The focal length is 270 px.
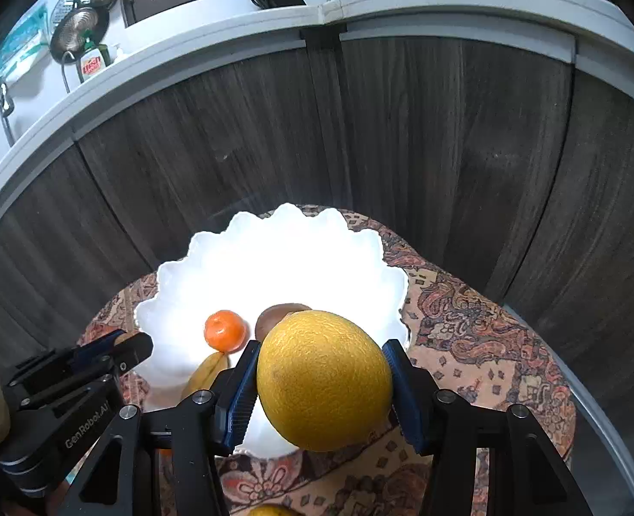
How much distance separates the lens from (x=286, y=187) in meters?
0.499

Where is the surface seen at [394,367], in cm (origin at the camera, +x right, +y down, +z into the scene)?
(2.9, 4.1, 9.0)

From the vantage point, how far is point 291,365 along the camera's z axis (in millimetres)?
83

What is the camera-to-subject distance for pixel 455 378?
0.207 m

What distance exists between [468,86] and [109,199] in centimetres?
52.0

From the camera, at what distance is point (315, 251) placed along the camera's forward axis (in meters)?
0.314

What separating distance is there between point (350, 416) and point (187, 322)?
0.876ft

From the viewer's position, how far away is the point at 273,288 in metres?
0.316

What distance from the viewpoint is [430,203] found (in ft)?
1.171

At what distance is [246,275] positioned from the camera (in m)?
0.326

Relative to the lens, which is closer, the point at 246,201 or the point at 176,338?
the point at 176,338

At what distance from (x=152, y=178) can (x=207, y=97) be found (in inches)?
6.06

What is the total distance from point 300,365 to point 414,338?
0.198 meters

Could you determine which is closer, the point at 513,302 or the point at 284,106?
the point at 513,302

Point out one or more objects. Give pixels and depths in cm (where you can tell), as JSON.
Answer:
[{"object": "large yellow citrus", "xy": [324, 377], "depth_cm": 7.8}, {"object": "white scalloped bowl", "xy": [276, 254], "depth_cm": 33.0}, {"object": "kiwi", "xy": [272, 319]}, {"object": "small banana", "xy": [207, 373], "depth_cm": 21.5}]

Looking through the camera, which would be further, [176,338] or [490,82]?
[176,338]

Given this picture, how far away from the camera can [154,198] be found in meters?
0.377

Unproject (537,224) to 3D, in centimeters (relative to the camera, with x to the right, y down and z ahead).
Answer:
(23.2, -4.0, 20.7)
